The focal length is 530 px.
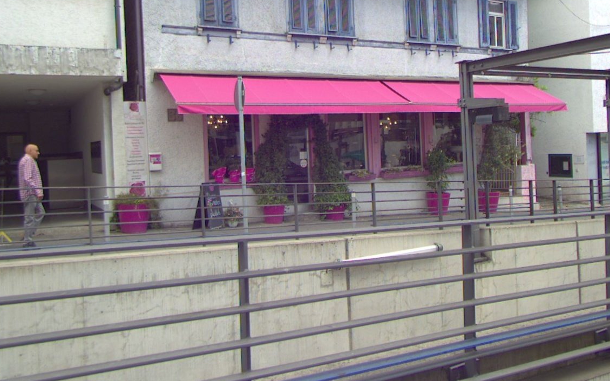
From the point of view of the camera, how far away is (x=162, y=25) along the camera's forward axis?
37.7 feet

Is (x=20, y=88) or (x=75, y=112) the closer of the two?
(x=20, y=88)

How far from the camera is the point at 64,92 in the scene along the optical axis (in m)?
13.5

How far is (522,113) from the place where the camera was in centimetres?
1745

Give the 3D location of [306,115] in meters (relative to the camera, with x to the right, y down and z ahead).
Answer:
(0.04, -1.81, 13.26)

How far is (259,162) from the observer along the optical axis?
1269 centimetres

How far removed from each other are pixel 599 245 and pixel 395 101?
6.41 meters

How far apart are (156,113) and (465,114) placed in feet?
24.2

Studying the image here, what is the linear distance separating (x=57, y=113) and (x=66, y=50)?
30.4ft

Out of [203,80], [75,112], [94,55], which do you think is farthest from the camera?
[75,112]

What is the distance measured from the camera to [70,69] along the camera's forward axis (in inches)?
381

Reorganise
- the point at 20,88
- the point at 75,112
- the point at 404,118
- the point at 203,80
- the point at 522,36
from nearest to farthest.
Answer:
the point at 203,80, the point at 20,88, the point at 75,112, the point at 404,118, the point at 522,36

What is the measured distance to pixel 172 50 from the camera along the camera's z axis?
38.0ft

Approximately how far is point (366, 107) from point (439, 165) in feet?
12.4

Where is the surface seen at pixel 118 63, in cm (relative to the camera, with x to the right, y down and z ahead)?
(-388, -253, 1085)

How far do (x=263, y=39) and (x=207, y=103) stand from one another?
2948 mm

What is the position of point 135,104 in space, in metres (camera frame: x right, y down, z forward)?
(-3.65, -1.78, 11.32)

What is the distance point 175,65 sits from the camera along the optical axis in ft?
38.2

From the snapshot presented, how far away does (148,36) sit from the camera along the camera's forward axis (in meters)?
11.3

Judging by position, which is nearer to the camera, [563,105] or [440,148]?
[440,148]

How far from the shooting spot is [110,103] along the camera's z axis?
1105 cm

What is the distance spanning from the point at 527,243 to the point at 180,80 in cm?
748

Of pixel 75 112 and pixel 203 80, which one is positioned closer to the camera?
pixel 203 80
